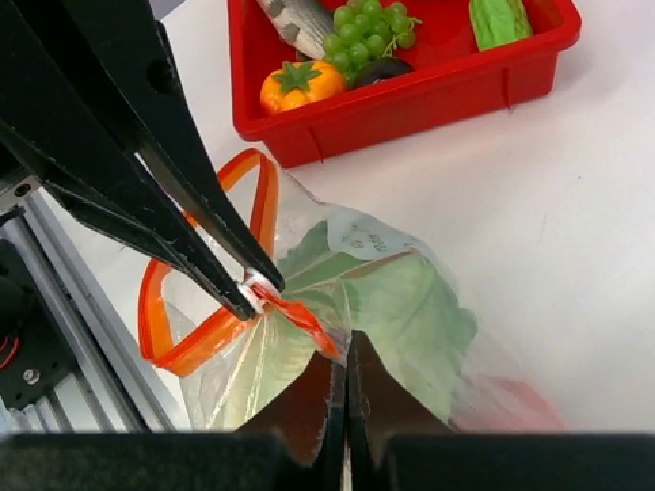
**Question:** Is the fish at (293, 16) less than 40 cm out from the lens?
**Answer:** Nope.

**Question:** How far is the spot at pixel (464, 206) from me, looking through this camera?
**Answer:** 44.7 cm.

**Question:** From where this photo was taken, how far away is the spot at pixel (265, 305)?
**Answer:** 19.5 cm.

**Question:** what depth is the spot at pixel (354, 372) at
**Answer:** 10.9 cm.

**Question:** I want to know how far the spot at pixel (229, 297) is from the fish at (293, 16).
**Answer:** 46.5 cm.

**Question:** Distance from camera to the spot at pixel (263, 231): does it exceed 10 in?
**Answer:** Nope.

